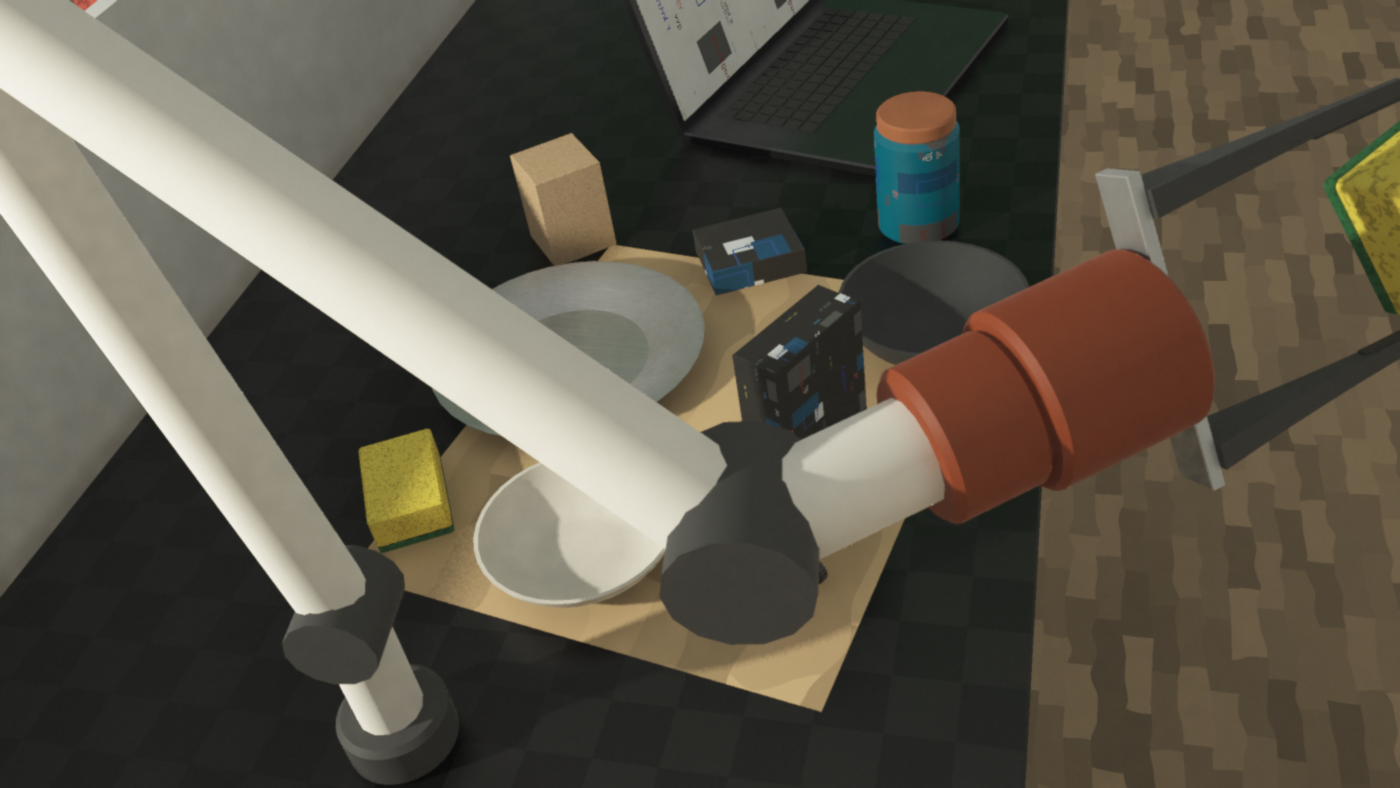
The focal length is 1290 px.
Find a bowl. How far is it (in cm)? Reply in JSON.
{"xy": [558, 543], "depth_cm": 93.7}
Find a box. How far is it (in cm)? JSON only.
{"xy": [749, 251], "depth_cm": 114.4}
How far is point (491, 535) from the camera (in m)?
0.927
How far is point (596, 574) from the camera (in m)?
0.910
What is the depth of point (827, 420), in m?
0.861
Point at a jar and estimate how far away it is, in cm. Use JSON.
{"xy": [917, 167], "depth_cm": 110.3}
